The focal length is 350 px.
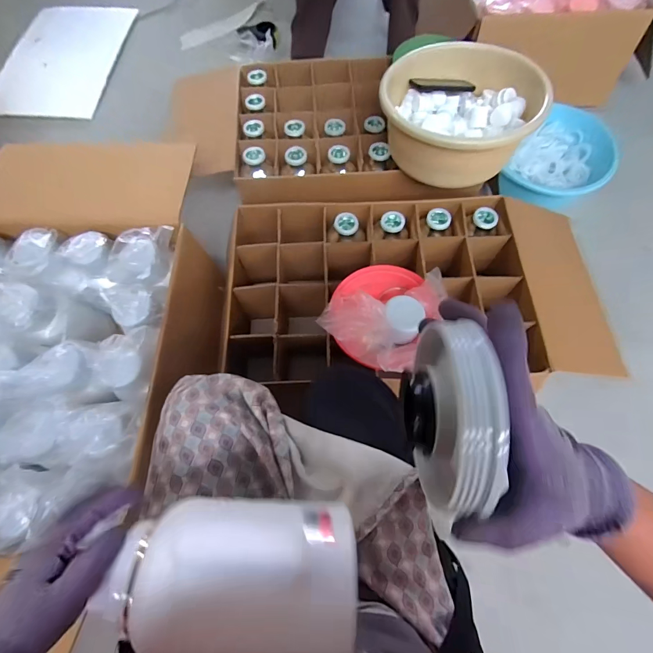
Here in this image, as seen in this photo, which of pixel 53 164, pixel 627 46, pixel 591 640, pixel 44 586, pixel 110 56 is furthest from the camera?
pixel 110 56

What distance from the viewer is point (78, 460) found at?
61.7 cm

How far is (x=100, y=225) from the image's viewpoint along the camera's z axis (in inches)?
40.91

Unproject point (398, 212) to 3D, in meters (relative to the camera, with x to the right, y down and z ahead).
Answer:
(0.179, -0.283, 0.860)

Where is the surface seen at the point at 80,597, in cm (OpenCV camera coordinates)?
(-19.0, 20.9, 26.8)

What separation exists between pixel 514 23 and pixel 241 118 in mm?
914

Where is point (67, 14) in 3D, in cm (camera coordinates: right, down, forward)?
(-101.0, -121.8, 135.4)

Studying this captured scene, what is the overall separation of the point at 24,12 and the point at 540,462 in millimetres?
2397

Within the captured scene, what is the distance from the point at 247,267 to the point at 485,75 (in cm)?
76.7

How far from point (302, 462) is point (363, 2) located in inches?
68.99

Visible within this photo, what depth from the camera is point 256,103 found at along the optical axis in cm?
103.8

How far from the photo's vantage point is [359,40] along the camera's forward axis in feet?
4.795

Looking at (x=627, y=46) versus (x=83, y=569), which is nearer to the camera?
(x=83, y=569)

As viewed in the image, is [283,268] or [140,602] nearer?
[140,602]

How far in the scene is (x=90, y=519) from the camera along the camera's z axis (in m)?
0.301

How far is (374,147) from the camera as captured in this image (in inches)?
37.07

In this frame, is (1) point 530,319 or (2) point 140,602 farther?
(1) point 530,319

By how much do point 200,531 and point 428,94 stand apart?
3.297 ft

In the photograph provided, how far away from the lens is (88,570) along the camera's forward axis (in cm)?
27.4

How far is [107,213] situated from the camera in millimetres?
1037

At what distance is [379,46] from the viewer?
1460 millimetres

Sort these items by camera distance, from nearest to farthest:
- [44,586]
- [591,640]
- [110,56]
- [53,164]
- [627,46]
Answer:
[44,586], [591,640], [53,164], [627,46], [110,56]

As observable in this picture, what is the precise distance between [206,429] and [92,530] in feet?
0.479
